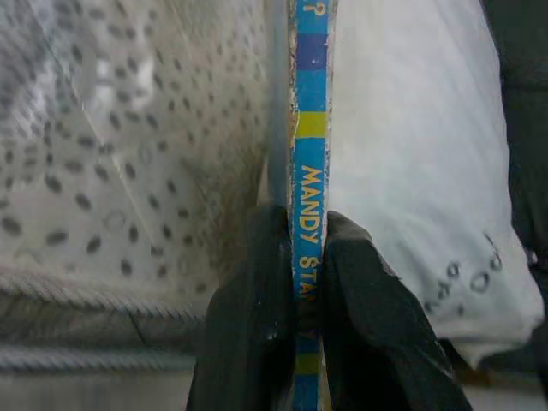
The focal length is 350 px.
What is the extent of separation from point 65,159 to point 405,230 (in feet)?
0.671

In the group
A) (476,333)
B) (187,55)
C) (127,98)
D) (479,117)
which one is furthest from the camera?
(476,333)

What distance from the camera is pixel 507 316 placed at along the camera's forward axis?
0.311 meters

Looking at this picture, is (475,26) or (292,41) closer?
(292,41)

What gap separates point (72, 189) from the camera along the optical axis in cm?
15.0

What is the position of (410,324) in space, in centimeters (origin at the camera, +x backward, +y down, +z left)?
(-6.0, 2.0, -2.3)

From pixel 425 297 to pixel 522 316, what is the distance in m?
0.124

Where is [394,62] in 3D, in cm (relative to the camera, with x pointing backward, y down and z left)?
(-26.5, -11.1, -8.7)

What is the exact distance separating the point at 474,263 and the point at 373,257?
24.0 centimetres

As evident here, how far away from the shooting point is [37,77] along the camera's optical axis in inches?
5.79

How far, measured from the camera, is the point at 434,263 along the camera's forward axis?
0.837 ft

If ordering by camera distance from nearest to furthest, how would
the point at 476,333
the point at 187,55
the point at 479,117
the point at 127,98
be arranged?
the point at 127,98 < the point at 187,55 < the point at 479,117 < the point at 476,333

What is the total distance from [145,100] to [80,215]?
0.074 metres

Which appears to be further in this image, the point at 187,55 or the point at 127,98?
the point at 187,55

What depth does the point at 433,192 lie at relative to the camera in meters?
0.245

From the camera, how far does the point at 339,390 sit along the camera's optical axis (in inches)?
2.70

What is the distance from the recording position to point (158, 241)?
18.2cm

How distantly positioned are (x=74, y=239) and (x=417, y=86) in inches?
9.60

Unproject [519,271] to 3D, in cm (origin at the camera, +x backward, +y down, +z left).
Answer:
(-30.0, 5.6, -20.6)

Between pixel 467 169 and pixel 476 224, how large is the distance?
0.043 metres

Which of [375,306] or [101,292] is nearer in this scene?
[375,306]

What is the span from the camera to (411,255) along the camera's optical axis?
247 mm

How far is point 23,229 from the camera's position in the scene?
13.3cm
